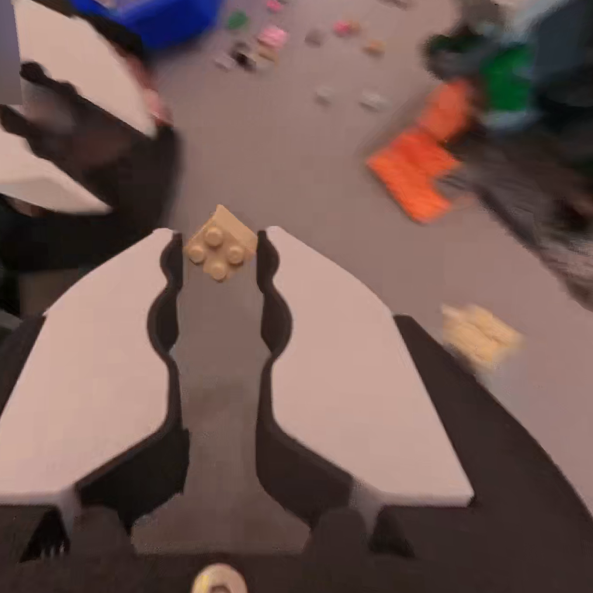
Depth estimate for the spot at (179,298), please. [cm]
29.3
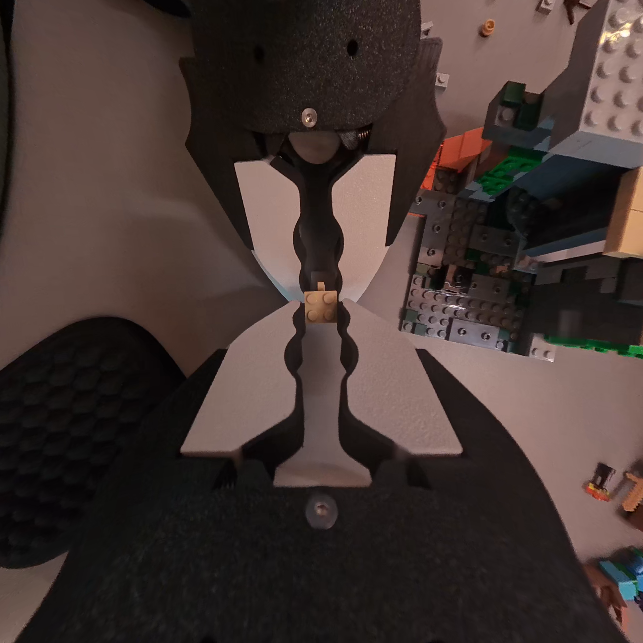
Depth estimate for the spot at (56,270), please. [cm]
19.2
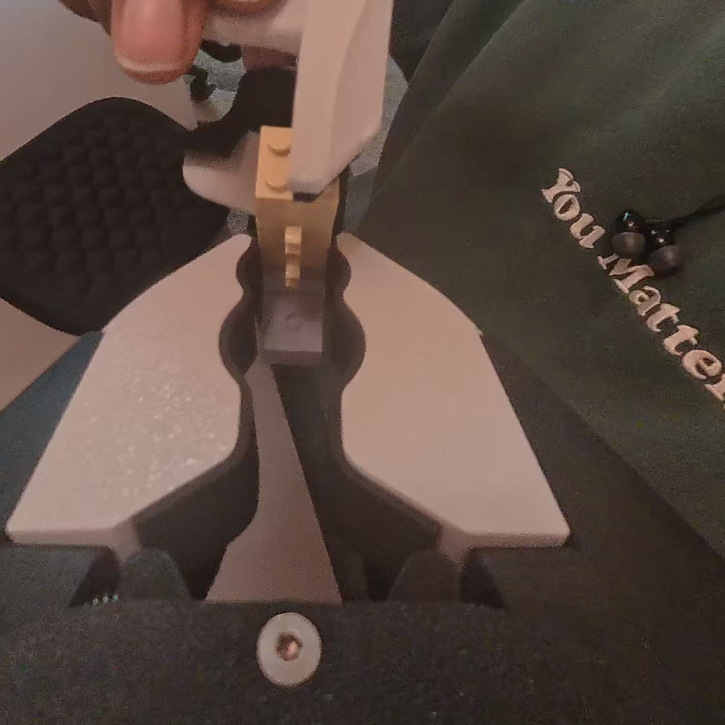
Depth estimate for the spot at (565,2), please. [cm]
27.8
